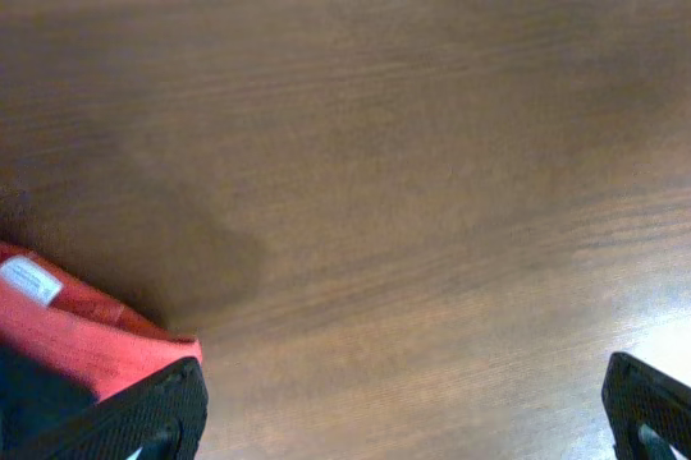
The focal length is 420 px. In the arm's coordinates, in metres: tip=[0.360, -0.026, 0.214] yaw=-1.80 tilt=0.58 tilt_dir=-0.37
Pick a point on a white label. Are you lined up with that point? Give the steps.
White label: pixel (21, 272)
Where the gripper would land: (379, 311)
Gap right in the image ≈ -0.200 m
Gap up in the image ≈ 0.024 m
Image right, in the arm's axes = (cos(yaw), sin(yaw)) = (cos(-1.80), sin(-1.80)) = (-0.227, -0.974)
Image up, in the arm's axes = (-sin(yaw), cos(yaw)) = (0.974, -0.227)
Move = gap right × image right + gap up × image up = -0.200 × (-0.227, -0.974) + 0.024 × (0.974, -0.227) = (0.069, 0.189) m
Target = tip + move = (0.360, -0.026) + (0.069, 0.189) = (0.429, 0.163) m
Distance to move = √(0.069² + 0.189²) = 0.201 m
Lined up (within 0.02 m)? 0.201 ≥ 0.02, so no
